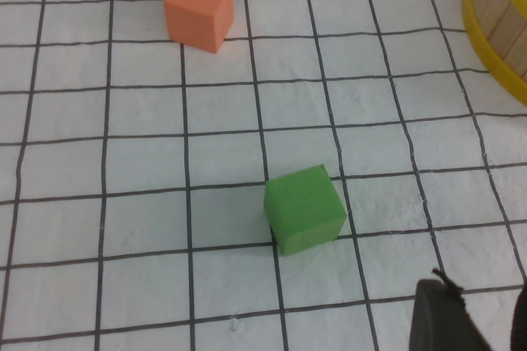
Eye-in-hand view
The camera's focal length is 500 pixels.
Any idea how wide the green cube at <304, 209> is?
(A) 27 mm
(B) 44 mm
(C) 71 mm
(B)
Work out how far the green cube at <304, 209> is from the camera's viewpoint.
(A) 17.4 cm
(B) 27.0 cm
(B)
